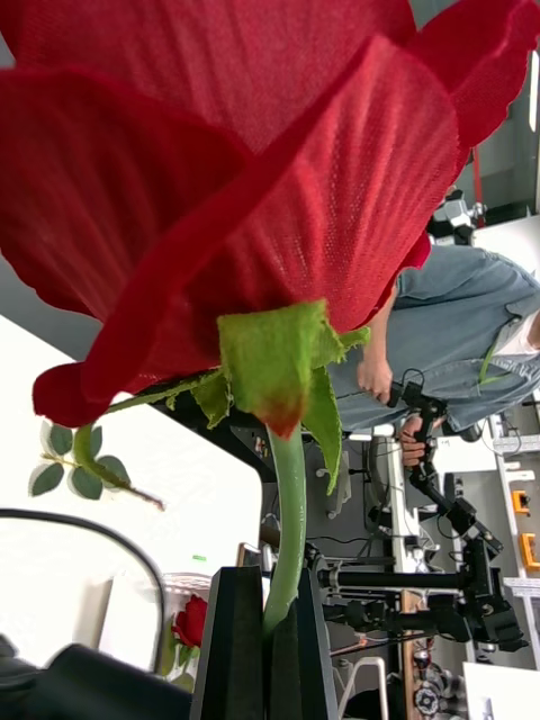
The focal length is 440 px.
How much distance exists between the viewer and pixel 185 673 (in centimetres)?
63.6

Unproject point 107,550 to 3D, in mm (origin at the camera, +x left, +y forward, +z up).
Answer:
(211, 577, -251)

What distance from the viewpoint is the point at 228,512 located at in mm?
863

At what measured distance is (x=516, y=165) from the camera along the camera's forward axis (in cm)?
531.7

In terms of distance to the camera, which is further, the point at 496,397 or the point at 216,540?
the point at 496,397

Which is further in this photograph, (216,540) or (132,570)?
(216,540)

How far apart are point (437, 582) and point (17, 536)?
0.84 m

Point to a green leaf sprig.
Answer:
(79, 466)

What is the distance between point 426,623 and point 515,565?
4266 mm

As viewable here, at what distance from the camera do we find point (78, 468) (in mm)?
550

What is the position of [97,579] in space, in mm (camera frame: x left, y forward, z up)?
(216, 555, -279)

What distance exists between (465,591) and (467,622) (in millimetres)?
66

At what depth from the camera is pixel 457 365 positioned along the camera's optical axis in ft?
3.72

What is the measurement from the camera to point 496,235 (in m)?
5.46

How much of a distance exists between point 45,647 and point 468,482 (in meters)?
4.79

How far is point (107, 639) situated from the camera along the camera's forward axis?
51.7cm

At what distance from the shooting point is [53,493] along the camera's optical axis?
1.699 ft

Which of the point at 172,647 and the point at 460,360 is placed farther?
the point at 460,360
